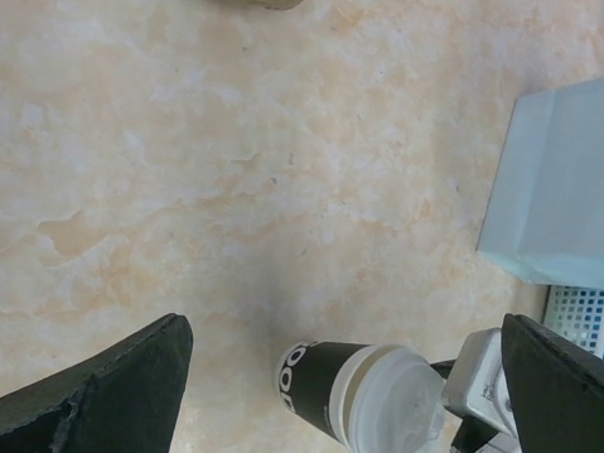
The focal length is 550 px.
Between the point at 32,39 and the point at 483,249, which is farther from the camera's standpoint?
the point at 483,249

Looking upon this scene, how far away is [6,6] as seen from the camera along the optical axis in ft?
1.198

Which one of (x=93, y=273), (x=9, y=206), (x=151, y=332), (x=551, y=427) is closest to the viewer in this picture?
(x=551, y=427)

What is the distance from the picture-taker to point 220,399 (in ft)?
1.442

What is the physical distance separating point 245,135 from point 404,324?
0.254 meters

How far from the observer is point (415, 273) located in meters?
0.571

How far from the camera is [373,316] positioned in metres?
0.535

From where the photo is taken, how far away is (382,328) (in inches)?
21.33

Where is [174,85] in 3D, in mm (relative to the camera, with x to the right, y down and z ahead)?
(-95, -106, 427)

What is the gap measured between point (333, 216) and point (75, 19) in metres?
0.256

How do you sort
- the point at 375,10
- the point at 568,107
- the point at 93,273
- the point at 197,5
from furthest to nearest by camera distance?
the point at 568,107
the point at 375,10
the point at 197,5
the point at 93,273

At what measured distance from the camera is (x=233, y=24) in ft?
1.497

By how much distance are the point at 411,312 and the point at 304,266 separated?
14.7 cm

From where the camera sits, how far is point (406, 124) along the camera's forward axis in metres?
0.566

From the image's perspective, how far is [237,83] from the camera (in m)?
0.457

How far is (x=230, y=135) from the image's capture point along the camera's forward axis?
0.451m

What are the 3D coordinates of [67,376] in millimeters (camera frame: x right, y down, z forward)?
(-43, 28, 103)

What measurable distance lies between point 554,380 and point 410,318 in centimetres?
46.7

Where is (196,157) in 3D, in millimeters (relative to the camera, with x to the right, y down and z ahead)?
(-81, -53, 435)

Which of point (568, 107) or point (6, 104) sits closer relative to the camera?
point (6, 104)

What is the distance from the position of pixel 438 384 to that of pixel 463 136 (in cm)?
32.7

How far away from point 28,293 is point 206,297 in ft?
0.409

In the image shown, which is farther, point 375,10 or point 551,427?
point 375,10
